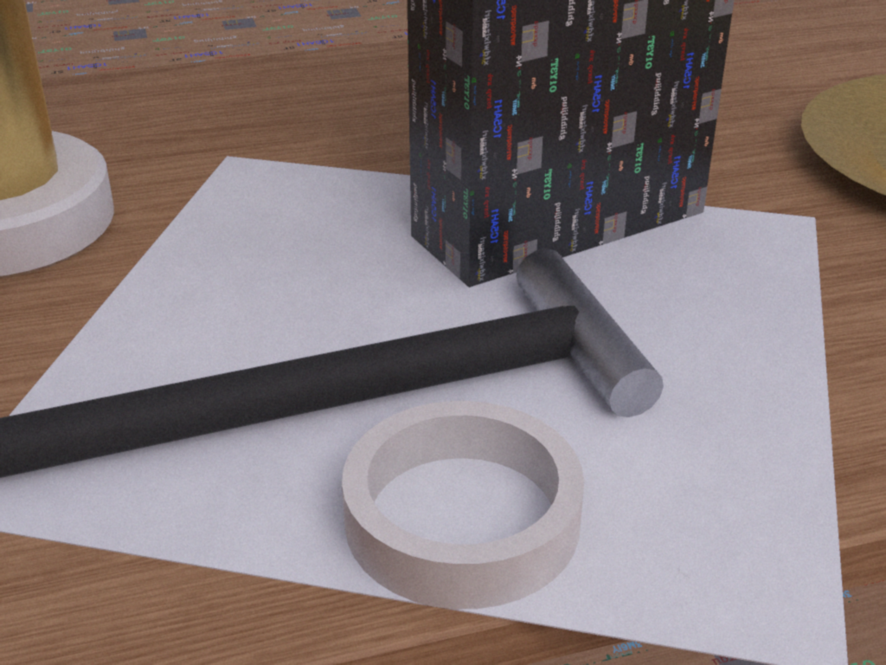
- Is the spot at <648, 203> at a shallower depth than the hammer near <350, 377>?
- no
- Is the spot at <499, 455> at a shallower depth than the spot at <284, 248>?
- yes
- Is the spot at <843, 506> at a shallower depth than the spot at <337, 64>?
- yes
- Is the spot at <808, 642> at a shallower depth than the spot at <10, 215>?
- yes
